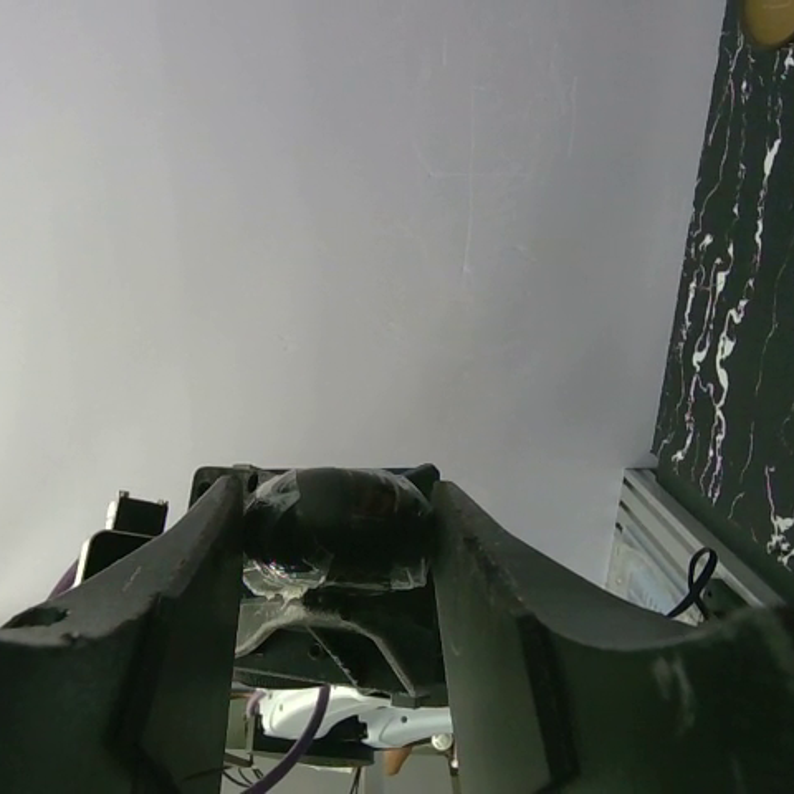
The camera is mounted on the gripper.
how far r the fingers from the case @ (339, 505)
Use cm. Looks like 2.1 cm.
